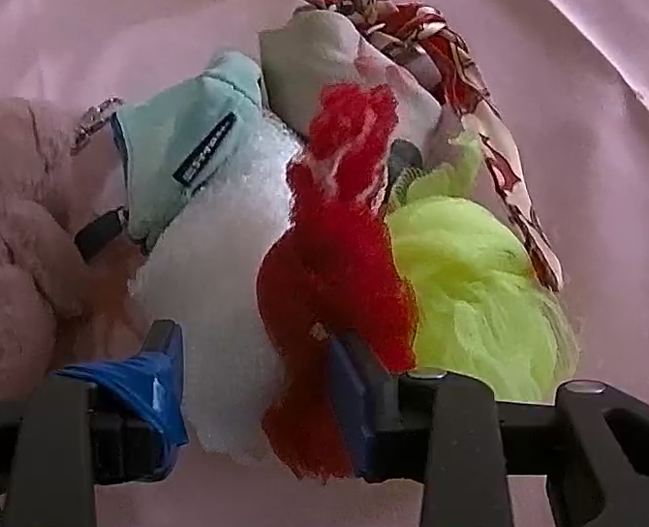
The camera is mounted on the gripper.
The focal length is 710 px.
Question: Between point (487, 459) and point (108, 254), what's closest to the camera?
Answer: point (487, 459)

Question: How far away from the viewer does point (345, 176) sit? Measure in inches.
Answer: 6.2 inches

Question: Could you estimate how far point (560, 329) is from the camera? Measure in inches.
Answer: 8.7 inches

